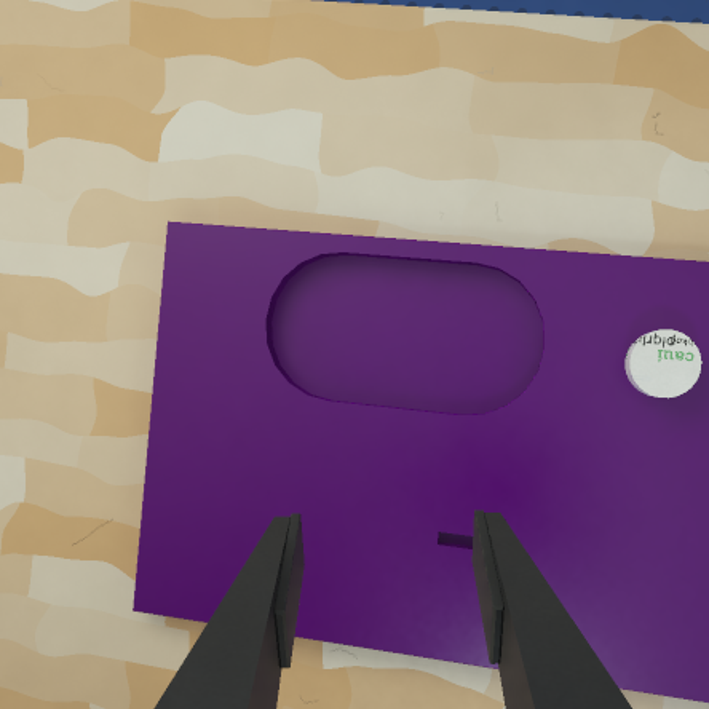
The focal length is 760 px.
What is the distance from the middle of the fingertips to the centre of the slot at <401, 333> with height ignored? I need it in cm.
4.8 centimetres
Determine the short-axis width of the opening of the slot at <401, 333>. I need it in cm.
5.3 centimetres
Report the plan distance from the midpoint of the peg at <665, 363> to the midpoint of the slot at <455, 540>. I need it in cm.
9.1 centimetres
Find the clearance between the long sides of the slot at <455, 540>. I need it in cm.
0.5 centimetres
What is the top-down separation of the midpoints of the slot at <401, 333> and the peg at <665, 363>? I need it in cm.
8.7 centimetres
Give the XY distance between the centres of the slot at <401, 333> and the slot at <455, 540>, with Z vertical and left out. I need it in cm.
7.4 centimetres
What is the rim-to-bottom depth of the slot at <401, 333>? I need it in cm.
0.7 centimetres
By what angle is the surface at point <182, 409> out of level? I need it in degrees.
0 degrees
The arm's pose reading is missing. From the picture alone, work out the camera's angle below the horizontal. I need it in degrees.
78 degrees
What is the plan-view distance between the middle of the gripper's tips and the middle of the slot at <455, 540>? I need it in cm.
2.7 centimetres
